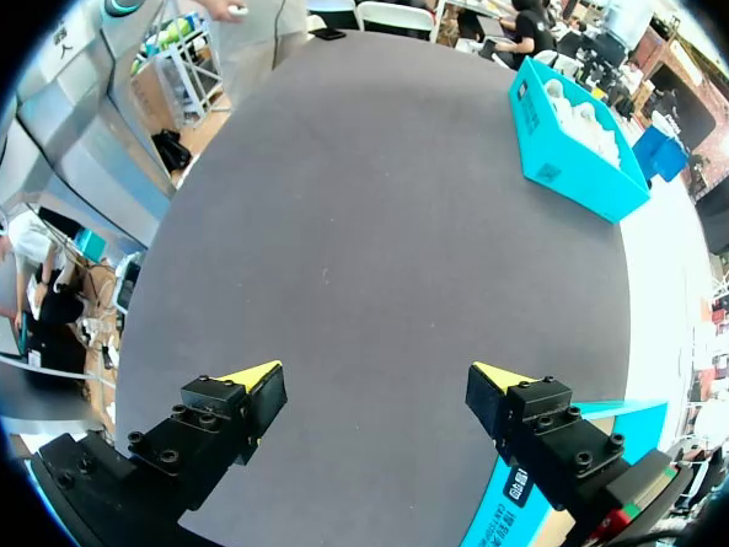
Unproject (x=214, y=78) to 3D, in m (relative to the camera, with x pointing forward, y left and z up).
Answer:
(1.402, 1.267, 1.600)

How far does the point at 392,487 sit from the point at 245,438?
12.10 inches

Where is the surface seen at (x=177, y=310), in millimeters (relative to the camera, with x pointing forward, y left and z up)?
(322, 291, -57)

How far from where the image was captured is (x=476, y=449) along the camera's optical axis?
0.897 ft

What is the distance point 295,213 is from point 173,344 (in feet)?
0.926

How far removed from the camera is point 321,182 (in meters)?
0.392

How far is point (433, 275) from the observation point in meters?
0.349

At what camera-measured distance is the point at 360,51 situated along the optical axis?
55.4 cm

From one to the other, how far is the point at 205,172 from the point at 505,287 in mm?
560

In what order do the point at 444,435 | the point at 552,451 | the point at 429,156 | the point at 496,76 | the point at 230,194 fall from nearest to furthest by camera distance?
the point at 552,451
the point at 444,435
the point at 230,194
the point at 429,156
the point at 496,76

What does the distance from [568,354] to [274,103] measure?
0.756m

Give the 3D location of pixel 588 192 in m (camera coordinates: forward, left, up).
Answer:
(0.362, -0.455, 0.168)

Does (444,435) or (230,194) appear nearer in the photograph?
(444,435)

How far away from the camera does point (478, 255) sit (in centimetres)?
36.0

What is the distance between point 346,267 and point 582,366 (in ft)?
1.419

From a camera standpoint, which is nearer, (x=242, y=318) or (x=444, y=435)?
(x=444, y=435)

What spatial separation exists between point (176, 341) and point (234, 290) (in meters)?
0.131

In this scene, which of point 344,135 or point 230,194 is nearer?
point 230,194

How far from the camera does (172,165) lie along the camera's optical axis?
1.267 metres

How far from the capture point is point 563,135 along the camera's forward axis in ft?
0.934

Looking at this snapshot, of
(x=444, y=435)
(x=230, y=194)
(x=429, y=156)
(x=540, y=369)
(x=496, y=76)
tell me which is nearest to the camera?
(x=444, y=435)

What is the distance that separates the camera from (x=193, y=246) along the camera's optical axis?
35.5 centimetres

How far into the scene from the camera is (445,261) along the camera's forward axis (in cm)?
35.5
